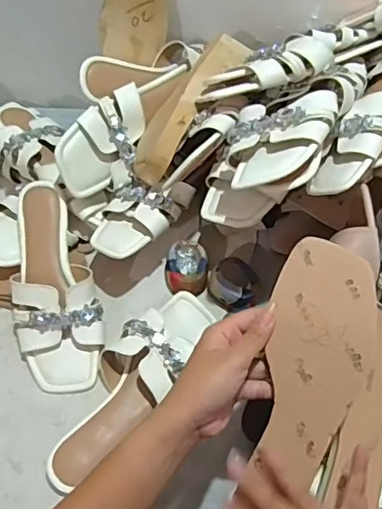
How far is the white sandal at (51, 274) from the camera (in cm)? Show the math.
Endpoints: (39, 180), (67, 393)
True size ~ 24.6 cm
Size in pixels = sqrt((67 - 39)**2 + (393 - 180)**2) = 215 px
Focal length ~ 530 px
Distance from the camera = focal length * true size / size in pixels = 530 * 24.6 / 215 = 60.6 cm
